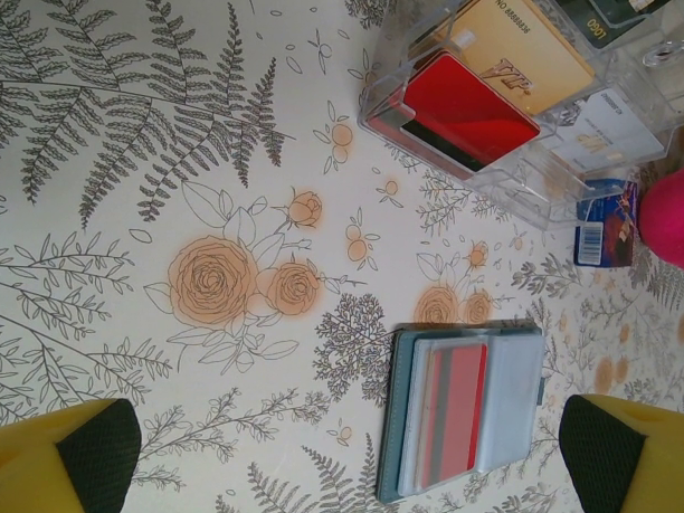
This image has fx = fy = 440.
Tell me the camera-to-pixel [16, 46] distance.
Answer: 5.8 inches
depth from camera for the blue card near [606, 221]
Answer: 13.9 inches
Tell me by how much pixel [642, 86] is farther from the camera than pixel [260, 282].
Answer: 1.8 inches
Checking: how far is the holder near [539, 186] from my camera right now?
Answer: 13.1 inches
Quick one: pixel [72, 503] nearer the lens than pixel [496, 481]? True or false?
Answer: True
